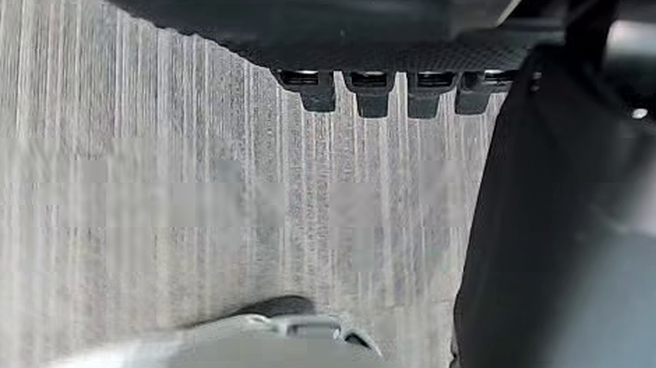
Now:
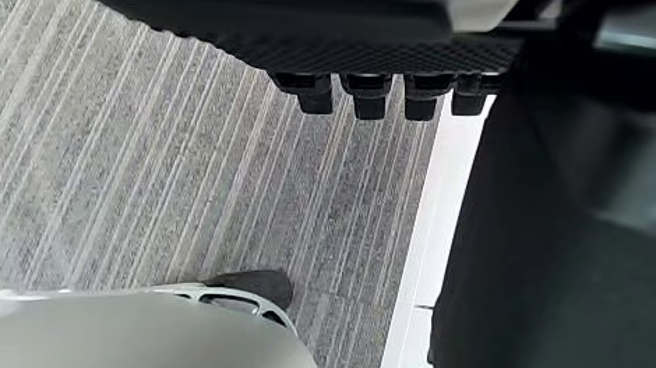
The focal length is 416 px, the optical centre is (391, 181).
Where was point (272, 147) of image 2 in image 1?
hidden
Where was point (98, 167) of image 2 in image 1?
[264, 111]
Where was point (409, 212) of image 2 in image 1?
hidden
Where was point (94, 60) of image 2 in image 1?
hidden
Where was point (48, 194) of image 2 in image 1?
[232, 145]
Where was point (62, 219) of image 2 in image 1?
[254, 163]
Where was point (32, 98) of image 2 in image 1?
[179, 61]
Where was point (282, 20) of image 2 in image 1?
on the gripper
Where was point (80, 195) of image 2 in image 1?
[259, 139]
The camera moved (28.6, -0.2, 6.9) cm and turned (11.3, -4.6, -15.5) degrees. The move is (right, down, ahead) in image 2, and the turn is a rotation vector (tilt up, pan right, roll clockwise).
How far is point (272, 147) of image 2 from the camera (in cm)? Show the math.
Match in image 1: hidden, so can't triangulate
Estimated depth ≈ 64.1 cm
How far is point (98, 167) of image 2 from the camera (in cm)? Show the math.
Match in image 1: (264, 111)
Lens distortion: small
Without the rotation = (264, 111) rotated by (-11.3, 4.6, 15.5) degrees = (313, 168)
Disparity in x = 313 − 98 = 215 px
Pixels from centre = 313 − 391 = -78 px
Depth = (focal length × move right − pixels from centre × move ahead) / disparity = (416 × 28.6 − (-78) × 6.9) / 215 = (11897.6 − (-538.2)) / 215 = 12435.8 / 215 = 57.8 cm
